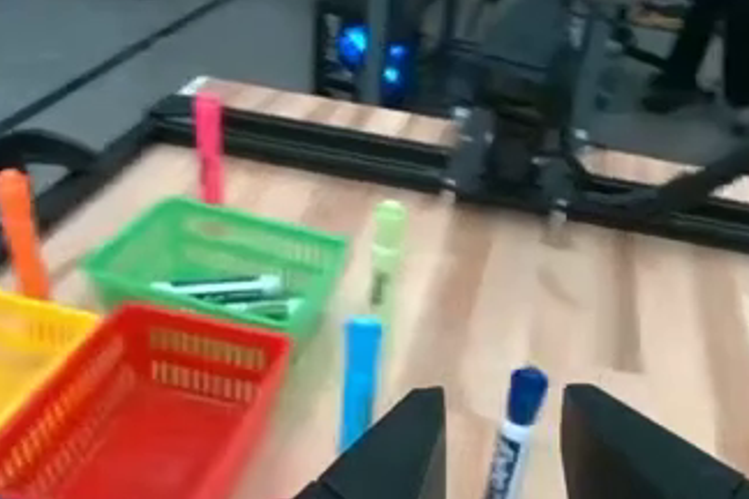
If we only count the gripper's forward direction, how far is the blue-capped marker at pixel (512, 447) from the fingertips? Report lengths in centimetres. The blue-capped marker at pixel (512, 447) is 22.5 cm ahead.
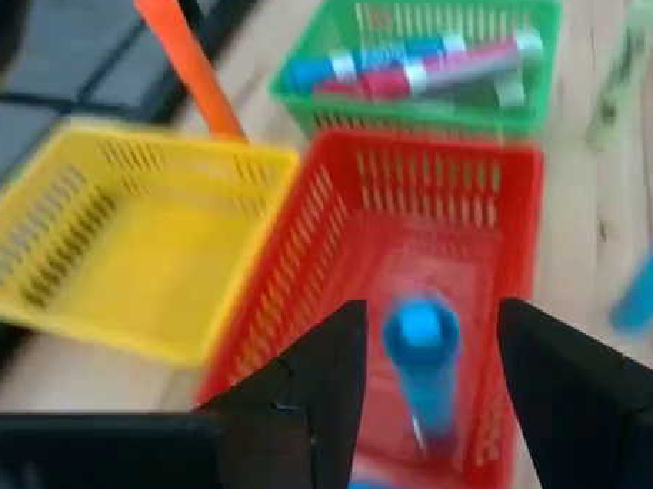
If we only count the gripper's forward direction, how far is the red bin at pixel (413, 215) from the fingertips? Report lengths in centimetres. The red bin at pixel (413, 215) is 15.7 cm ahead.
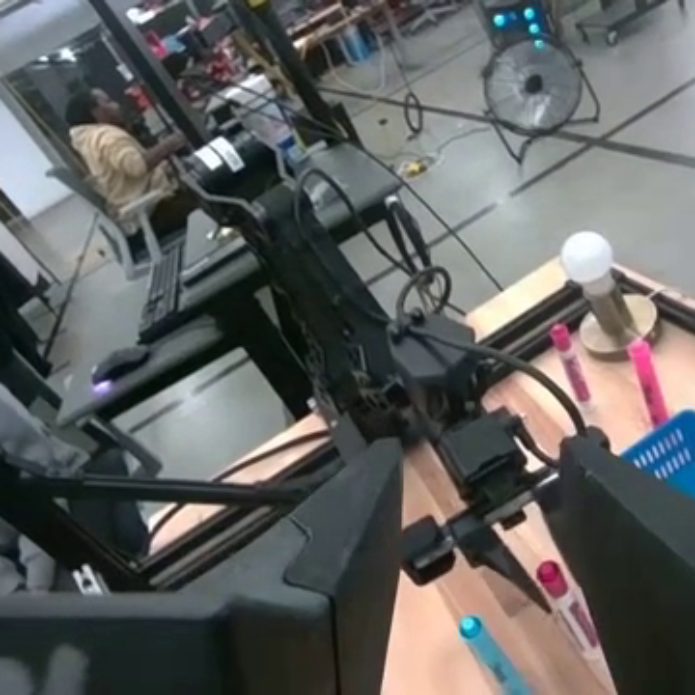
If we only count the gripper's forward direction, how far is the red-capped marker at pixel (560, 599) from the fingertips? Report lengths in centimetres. The red-capped marker at pixel (560, 599) is 26.7 cm ahead.
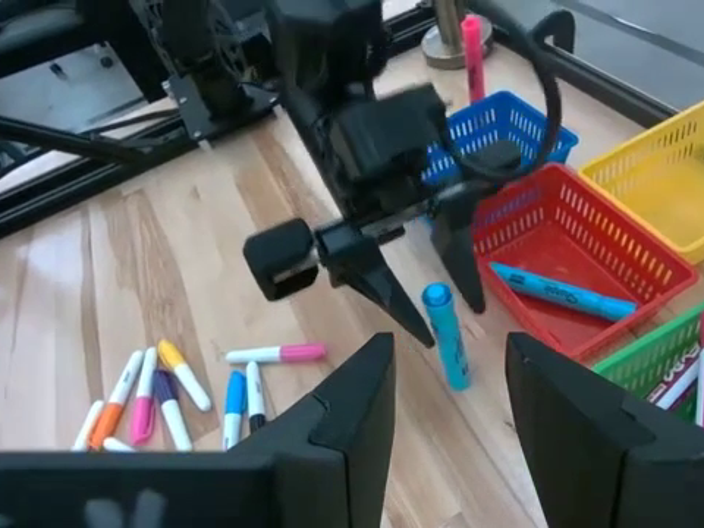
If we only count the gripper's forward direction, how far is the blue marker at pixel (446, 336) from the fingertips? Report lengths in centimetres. The blue marker at pixel (446, 336) is 16.1 cm ahead.
